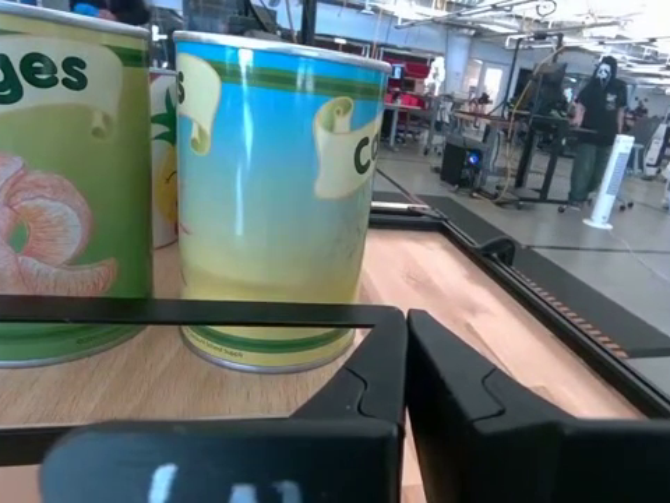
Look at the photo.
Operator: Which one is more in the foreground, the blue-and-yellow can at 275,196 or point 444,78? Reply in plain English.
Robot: Checking the blue-and-yellow can at 275,196 against point 444,78, the one with less depth is the blue-and-yellow can at 275,196.
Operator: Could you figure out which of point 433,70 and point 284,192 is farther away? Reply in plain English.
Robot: Given point 433,70 and point 284,192, the farther one from the lens is point 433,70.
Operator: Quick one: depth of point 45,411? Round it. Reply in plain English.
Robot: The range from the camera to point 45,411 is 15 centimeters.
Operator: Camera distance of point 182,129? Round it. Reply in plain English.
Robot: Seen from the camera, point 182,129 lies at a depth of 16 centimeters.
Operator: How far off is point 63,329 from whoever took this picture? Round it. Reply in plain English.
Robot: Along the camera's viewing axis, point 63,329 is 17 centimeters out.
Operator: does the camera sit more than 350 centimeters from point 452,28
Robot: yes
